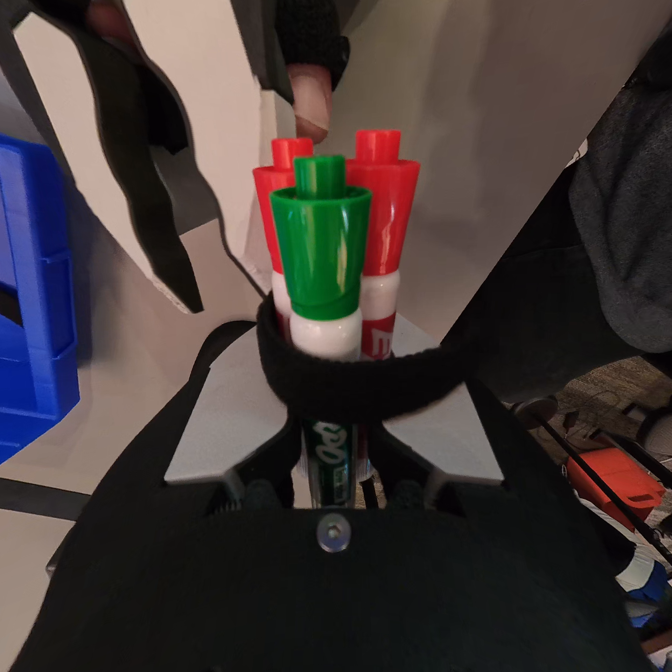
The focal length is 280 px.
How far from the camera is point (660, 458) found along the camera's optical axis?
1.773 metres

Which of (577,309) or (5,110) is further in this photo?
(577,309)

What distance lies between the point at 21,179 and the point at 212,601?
0.222m

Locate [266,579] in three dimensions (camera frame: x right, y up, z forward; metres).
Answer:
(-0.011, -0.038, 0.044)

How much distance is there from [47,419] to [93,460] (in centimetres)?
13.9

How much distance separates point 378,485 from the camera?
173.4 centimetres

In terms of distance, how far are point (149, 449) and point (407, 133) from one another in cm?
23.8

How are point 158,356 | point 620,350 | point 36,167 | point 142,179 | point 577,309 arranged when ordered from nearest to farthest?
point 142,179 → point 36,167 → point 158,356 → point 577,309 → point 620,350

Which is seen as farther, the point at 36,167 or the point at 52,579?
the point at 36,167

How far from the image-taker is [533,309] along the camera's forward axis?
34.1 centimetres

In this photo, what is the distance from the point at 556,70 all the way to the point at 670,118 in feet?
0.285

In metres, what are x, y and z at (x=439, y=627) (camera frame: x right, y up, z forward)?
(0.015, -0.043, 0.041)

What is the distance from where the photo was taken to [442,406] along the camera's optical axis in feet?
0.254

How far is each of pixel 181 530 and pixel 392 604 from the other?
0.129ft

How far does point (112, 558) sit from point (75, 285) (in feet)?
0.860

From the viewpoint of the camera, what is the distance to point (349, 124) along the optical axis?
0.196 meters

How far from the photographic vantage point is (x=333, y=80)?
0.311 feet

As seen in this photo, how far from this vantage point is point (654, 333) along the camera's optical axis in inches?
12.95

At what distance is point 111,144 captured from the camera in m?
0.087

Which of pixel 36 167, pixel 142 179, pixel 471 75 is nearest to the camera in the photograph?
pixel 142 179

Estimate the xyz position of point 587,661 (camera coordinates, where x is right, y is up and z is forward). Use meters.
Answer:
(0.034, -0.044, 0.038)

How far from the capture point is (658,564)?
1215 mm
